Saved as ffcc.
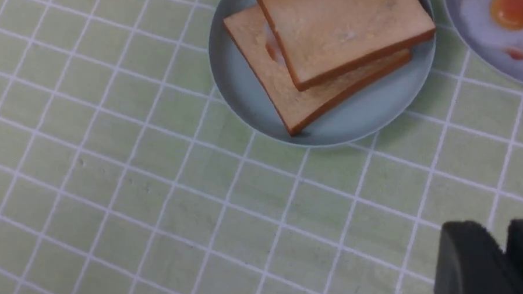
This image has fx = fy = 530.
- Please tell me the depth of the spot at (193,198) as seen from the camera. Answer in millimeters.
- 437 mm
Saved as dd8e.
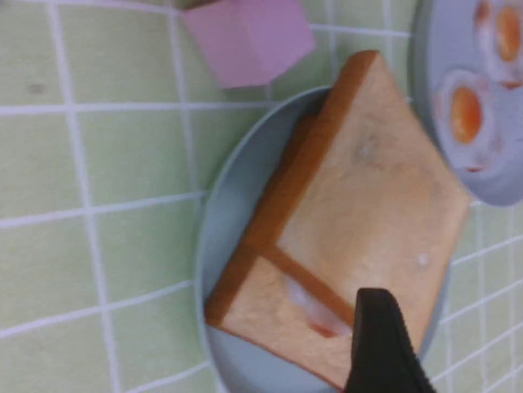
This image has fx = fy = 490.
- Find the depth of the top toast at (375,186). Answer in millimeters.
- 223 mm
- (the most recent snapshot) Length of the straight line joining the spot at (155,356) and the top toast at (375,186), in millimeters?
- 122 mm
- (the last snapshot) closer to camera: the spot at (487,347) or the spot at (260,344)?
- the spot at (260,344)
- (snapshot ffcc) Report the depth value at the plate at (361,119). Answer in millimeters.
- 420 mm
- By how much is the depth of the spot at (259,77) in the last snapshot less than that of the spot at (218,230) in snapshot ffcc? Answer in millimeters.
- 220 mm
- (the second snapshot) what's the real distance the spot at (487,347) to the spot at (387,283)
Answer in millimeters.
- 204 mm
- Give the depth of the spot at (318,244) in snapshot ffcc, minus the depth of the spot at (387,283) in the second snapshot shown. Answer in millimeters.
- 173 mm
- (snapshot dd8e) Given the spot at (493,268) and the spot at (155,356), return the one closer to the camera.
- the spot at (155,356)
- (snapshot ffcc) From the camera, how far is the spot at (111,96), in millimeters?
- 479 mm
